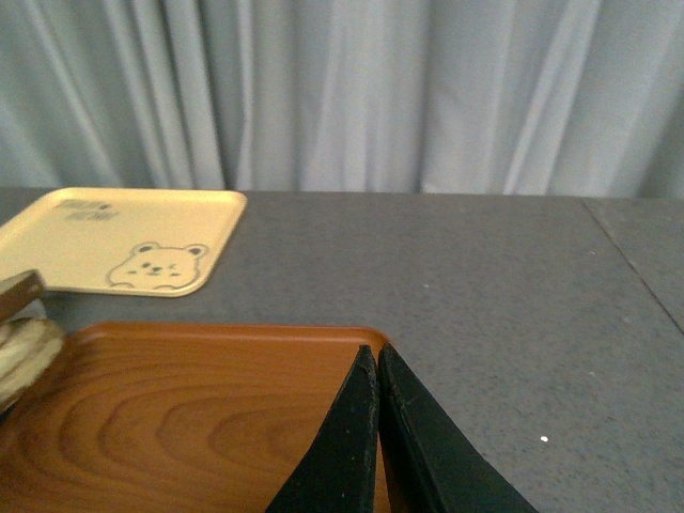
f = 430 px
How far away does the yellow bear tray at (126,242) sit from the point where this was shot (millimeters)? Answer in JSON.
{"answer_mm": 542}
